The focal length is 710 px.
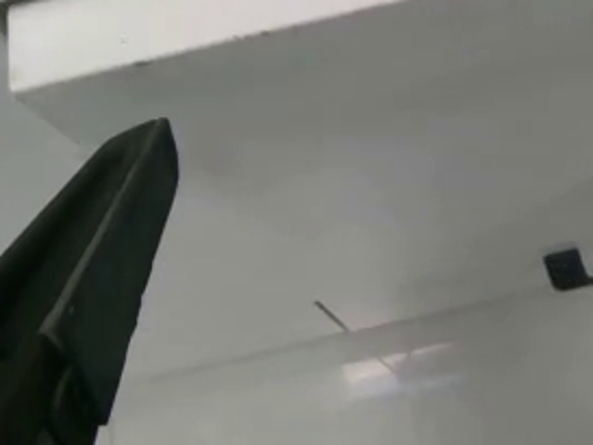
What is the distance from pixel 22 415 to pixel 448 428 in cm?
56.3

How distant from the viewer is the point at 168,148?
0.128m

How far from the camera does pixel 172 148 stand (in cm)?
13.0

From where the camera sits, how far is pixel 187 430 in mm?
639

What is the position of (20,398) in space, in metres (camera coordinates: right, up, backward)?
(-0.029, -0.019, -0.081)

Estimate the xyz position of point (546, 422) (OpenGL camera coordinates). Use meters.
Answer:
(0.211, -0.168, -0.584)

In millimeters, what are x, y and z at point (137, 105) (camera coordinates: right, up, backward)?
(-30, 23, -142)

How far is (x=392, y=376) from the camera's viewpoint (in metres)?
0.618

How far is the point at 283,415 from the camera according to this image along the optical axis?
62.8 cm

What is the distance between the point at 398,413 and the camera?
1.999 feet

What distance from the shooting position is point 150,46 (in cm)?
12.7

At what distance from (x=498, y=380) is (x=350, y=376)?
12.7 centimetres

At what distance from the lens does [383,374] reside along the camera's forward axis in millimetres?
620

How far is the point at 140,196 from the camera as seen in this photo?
114 millimetres
